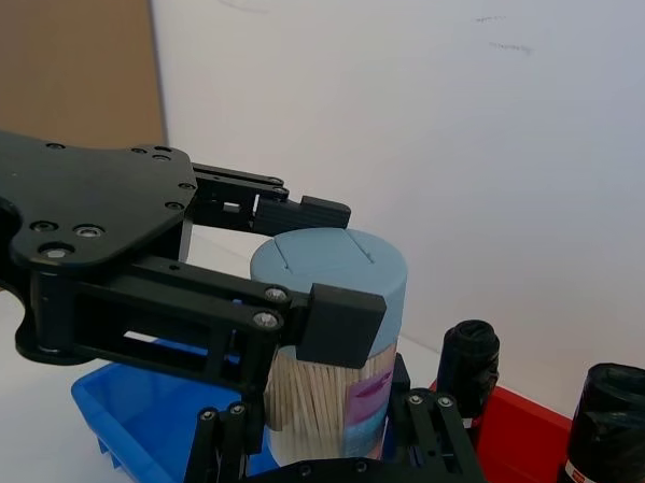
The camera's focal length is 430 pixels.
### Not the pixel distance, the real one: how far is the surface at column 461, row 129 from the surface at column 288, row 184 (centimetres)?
26.8 centimetres

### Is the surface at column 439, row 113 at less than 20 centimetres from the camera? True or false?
false

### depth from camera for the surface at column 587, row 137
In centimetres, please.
36.1 centimetres

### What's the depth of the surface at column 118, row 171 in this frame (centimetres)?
12.3 centimetres

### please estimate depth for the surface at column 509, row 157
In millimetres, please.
407 millimetres

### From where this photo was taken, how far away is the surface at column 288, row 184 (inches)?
24.2 inches

